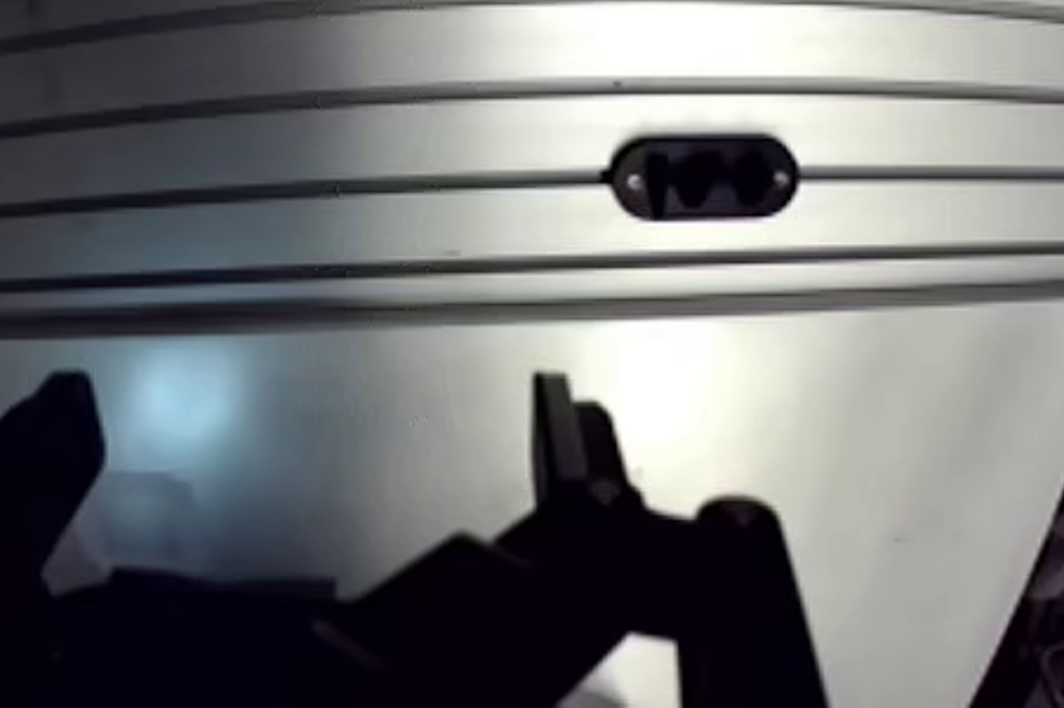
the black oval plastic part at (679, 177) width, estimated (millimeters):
43
